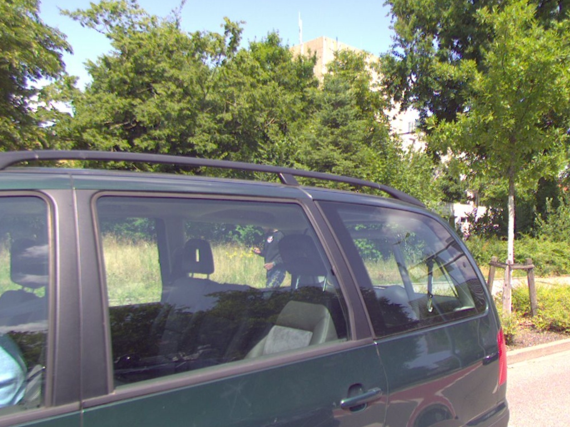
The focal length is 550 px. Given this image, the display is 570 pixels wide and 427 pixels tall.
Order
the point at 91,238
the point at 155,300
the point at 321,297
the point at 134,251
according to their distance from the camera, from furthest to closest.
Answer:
the point at 321,297 > the point at 155,300 > the point at 134,251 > the point at 91,238

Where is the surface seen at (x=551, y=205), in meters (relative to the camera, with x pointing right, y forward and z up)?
(11.01, 22.18, 0.31)

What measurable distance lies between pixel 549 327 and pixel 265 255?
7.97 metres

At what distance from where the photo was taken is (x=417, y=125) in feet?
29.8

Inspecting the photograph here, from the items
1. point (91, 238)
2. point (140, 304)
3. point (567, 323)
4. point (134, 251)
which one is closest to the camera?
point (91, 238)

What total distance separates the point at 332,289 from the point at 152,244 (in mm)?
2064

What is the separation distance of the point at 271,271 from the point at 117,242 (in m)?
0.60

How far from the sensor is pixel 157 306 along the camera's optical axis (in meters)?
3.25

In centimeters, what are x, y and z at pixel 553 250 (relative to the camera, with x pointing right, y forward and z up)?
(1018, 2027, -137)

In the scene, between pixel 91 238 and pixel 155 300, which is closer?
pixel 91 238

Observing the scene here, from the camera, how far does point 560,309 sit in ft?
27.6

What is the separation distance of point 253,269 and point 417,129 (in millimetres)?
7311

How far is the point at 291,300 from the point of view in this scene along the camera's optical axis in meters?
3.61

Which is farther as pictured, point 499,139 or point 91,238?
point 499,139

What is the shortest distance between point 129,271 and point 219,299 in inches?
68.2

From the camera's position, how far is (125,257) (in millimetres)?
1680

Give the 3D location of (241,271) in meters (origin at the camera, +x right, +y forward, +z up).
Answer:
(-0.17, 2.14, -0.22)

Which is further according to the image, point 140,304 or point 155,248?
point 140,304

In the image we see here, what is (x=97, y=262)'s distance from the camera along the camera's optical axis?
159cm

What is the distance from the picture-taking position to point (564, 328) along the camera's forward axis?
839cm

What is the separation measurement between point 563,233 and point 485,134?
15.5 meters

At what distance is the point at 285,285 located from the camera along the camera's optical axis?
359 cm

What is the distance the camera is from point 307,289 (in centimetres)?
370
